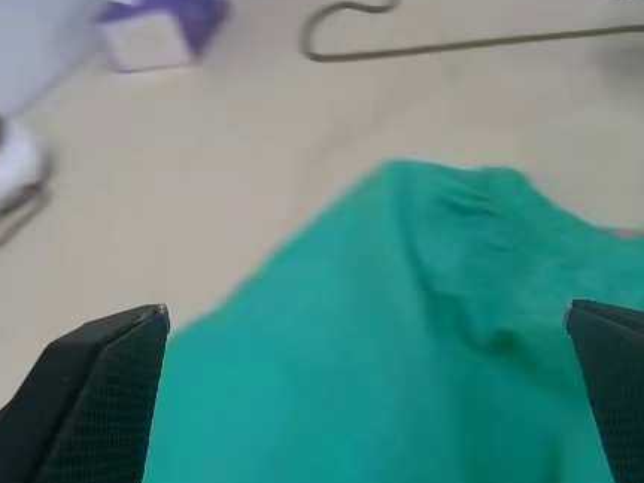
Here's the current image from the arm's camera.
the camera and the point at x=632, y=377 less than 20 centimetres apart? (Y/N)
Y
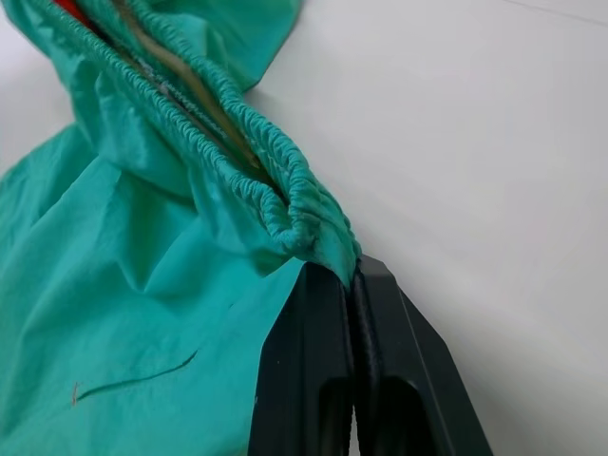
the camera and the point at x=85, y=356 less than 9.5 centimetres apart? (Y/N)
N
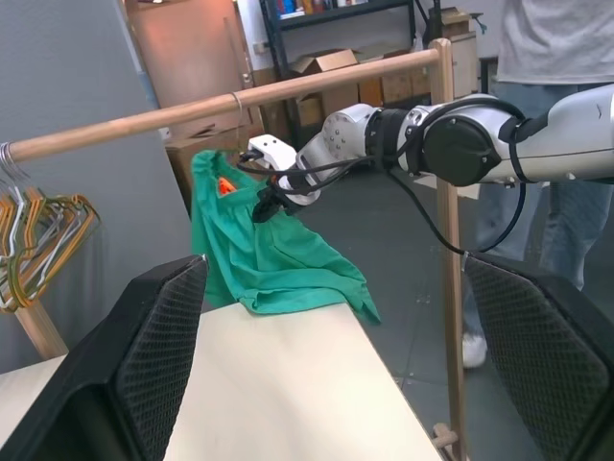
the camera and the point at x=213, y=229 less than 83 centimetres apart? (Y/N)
Y
